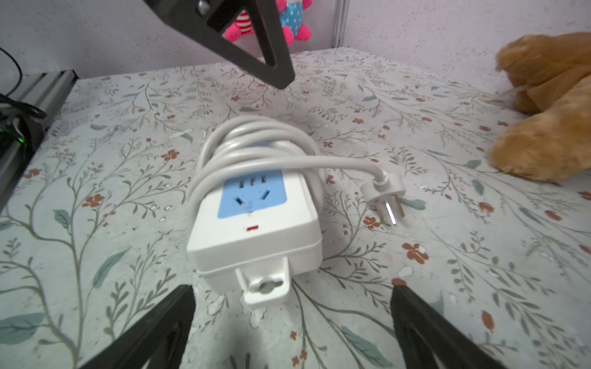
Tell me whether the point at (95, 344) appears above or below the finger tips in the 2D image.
Below.
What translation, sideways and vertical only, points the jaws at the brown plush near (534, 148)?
Right by 22.6 centimeters, up by 2.7 centimeters.
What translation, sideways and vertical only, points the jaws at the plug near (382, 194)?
Right by 6.8 centimeters, up by 0.8 centimeters.
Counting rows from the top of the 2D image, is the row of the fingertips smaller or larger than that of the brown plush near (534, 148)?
Larger.
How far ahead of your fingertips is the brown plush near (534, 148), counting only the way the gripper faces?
12.6 centimeters.
